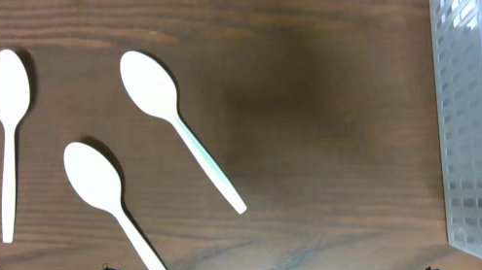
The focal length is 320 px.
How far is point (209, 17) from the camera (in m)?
0.287
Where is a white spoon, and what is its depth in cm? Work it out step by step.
Pixel: (9, 85)
Endpoints: (9, 50), (9, 242)
Apparent size = 242 - 50 = 192 px
True size: about 17.4 cm
Depth = focal length * true size / apparent size = 320 * 17.4 / 192 = 29.0 cm
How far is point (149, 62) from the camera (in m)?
0.280
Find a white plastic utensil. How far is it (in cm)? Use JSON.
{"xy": [92, 173], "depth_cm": 27.7}
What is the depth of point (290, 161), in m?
0.275
